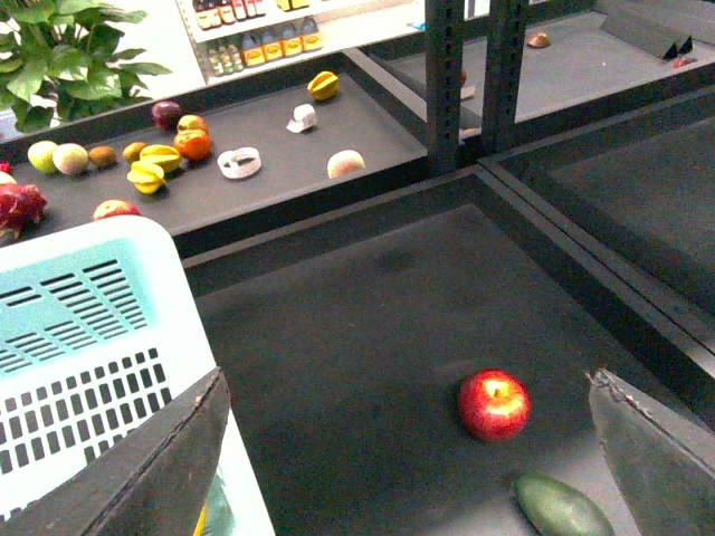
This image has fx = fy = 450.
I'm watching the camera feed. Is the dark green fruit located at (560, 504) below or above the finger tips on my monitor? In the camera image, the dark green fruit located at (560, 504) is below the finger tips.
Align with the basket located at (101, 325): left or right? Left, as far as I can tell.
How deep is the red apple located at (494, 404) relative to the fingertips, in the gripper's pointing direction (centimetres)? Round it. Around 28 cm to go.
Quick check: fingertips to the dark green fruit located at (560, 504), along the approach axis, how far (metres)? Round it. Something like 0.19 m.
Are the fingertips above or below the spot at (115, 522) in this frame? In the frame, the fingertips are above the spot at (115, 522).
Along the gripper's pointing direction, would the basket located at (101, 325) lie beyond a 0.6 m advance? Nope
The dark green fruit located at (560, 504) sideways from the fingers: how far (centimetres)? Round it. 19 cm right or so.
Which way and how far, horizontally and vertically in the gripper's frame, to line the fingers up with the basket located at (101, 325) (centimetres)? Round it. It's 24 cm left and 17 cm down.
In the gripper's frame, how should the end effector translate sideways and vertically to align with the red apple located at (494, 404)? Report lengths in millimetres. Go 143 mm right and 305 mm down.
